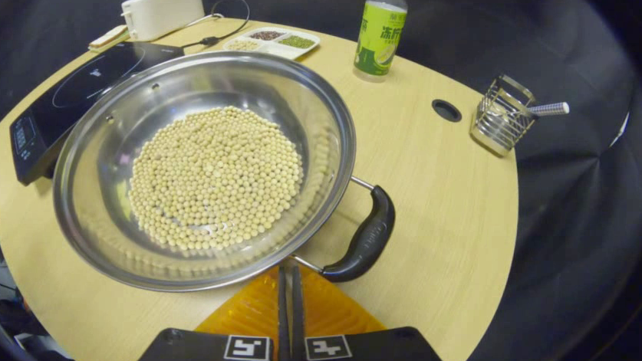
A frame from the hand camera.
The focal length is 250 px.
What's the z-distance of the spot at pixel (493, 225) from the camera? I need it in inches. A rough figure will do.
9 in

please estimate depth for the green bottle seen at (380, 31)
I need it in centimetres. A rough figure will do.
28 cm

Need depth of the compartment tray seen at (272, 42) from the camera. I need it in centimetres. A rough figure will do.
40 cm

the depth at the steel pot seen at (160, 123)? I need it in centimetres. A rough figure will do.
22 cm

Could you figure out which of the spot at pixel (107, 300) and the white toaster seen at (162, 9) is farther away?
The white toaster seen at (162, 9)

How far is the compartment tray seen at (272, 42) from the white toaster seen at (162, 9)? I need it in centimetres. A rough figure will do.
35 cm

